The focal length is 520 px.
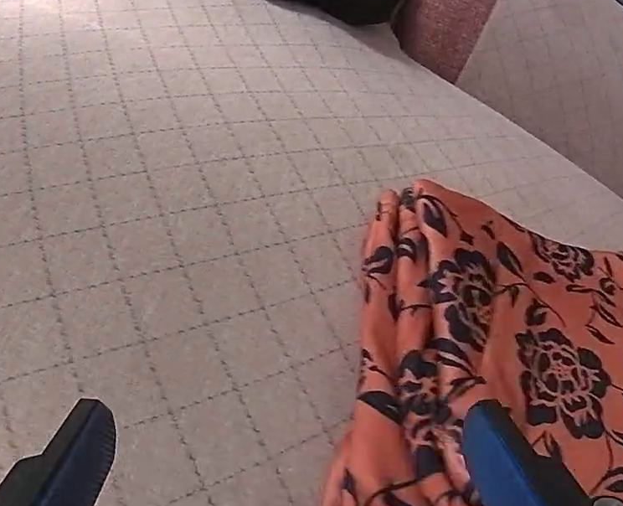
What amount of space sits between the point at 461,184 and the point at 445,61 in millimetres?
249

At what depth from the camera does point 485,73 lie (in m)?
0.581

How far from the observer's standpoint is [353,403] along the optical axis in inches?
9.28

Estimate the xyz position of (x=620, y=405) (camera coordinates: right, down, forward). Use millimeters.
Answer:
(175, 84, 240)

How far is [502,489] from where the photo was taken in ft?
0.284

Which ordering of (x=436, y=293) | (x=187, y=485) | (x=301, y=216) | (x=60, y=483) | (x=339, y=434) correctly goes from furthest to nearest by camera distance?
(x=301, y=216) → (x=436, y=293) → (x=339, y=434) → (x=187, y=485) → (x=60, y=483)

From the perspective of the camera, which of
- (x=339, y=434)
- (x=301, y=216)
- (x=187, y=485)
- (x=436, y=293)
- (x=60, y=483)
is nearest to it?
(x=60, y=483)

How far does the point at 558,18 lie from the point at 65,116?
22.36 inches

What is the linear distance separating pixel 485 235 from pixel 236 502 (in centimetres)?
20.0

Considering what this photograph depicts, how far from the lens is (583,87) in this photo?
56.5cm

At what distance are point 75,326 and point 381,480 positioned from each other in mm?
145

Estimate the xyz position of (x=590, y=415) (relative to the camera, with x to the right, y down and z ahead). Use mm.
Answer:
(148, 85, 231)

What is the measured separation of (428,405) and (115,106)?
25.2 cm

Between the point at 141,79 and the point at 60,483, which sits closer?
the point at 60,483

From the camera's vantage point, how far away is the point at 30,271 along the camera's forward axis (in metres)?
0.207

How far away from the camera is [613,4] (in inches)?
21.99

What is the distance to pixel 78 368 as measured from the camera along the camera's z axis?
190 mm

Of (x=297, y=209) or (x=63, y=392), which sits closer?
(x=63, y=392)

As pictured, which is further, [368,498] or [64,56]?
[64,56]

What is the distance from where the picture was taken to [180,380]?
0.674 feet

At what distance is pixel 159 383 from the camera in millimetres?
201

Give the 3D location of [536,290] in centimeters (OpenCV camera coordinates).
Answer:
(13.5, 2.2, 28.5)

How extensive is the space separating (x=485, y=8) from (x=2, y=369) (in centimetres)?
60.4
